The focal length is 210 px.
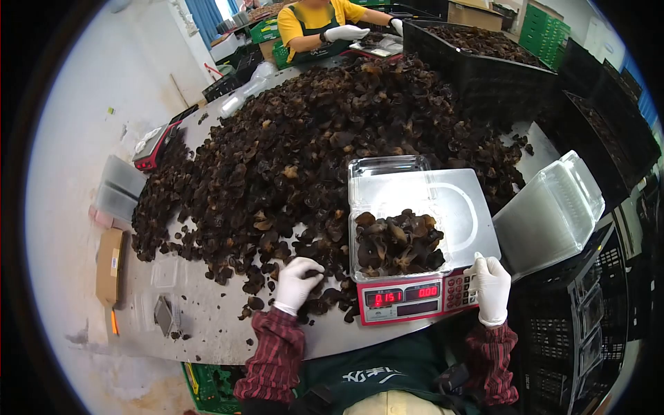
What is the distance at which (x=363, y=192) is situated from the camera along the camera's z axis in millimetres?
430

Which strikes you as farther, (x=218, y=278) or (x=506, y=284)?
(x=218, y=278)

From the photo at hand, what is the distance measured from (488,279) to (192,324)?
0.75 meters

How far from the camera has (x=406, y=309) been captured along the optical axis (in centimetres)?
39.0

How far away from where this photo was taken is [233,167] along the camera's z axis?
51.4 centimetres

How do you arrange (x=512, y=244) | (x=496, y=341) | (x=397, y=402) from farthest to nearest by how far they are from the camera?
(x=512, y=244)
(x=496, y=341)
(x=397, y=402)

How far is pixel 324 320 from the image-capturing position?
440 mm

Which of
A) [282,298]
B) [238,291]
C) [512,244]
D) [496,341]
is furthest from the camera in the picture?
[238,291]

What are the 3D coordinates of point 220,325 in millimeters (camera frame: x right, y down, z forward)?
(-358, 295, 449)

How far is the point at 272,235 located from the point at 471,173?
19.96 inches

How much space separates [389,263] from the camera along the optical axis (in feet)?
1.13

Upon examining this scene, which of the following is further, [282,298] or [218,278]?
[218,278]

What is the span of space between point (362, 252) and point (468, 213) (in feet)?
0.79

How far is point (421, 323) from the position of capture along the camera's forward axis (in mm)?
415

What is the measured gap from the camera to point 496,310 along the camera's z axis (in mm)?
249

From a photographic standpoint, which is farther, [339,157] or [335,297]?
[339,157]

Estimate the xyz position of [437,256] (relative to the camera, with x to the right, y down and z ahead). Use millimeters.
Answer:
(148, 65, 340)

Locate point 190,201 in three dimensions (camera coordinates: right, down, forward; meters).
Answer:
(-0.581, -0.061, 0.607)

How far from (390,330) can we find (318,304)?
17.2 centimetres

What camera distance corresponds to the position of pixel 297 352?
1.175 feet

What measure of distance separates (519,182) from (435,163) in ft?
1.08

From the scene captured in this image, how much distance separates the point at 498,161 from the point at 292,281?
642 mm

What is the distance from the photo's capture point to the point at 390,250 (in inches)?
14.15
